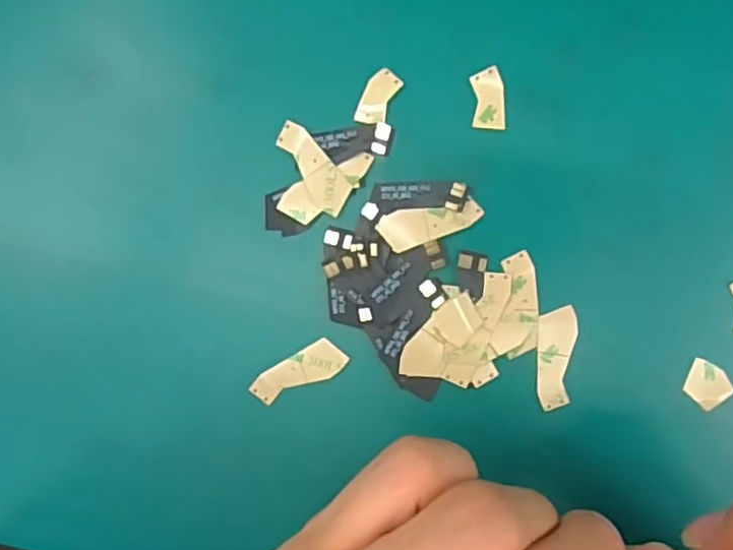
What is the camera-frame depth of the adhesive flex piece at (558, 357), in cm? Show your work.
Edge pixels: (560, 307), (551, 411)
Actual span across the view ≈ 3.8 cm
Span in pixels = √((560 - 551)² + (411 - 307)²) = 104 px
Focal length ≈ 670 px
Distance from the camera = focal length × actual span / span in pixels = 670 × 3.8 / 104 = 24.5 cm
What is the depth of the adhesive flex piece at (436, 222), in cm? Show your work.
Edge pixels: (381, 237), (480, 206)
Actual span across the view ≈ 3.7 cm
Span in pixels = √((480 - 381)² + (237 - 206)²) = 104 px
Distance from the camera = focal length × actual span / span in pixels = 670 × 3.7 / 104 = 23.8 cm
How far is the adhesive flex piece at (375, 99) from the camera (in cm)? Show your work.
Edge pixels: (391, 71), (364, 124)
Actual span across the view ≈ 2.2 cm
Span in pixels = √((391 - 364)² + (124 - 71)²) = 59 px
Distance from the camera = focal length × actual span / span in pixels = 670 × 2.2 / 59 = 25.0 cm
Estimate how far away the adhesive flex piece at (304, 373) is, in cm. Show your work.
Edge pixels: (257, 399), (341, 349)
Actual span across the view ≈ 3.7 cm
Span in pixels = √((341 - 257)² + (399 - 349)²) = 98 px
Distance from the camera = focal length × actual span / span in pixels = 670 × 3.7 / 98 = 25.3 cm
